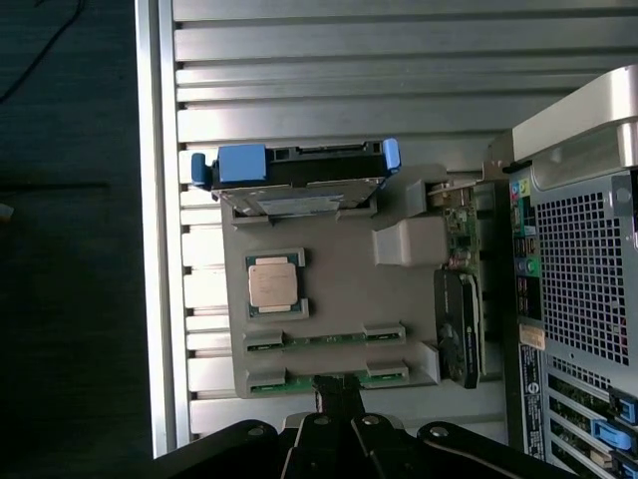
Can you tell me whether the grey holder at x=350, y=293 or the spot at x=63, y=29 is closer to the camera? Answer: The grey holder at x=350, y=293.
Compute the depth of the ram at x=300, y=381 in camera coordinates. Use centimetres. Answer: Approximately 35.6 cm.
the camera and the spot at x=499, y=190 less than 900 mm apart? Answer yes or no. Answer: Yes.
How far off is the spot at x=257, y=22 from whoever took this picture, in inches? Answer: Approximately 15.2 in.
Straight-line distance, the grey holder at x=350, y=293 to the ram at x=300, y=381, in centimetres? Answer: Approximately 9.2 cm.
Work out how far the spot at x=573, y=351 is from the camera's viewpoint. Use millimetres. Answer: Approximately 289 mm.
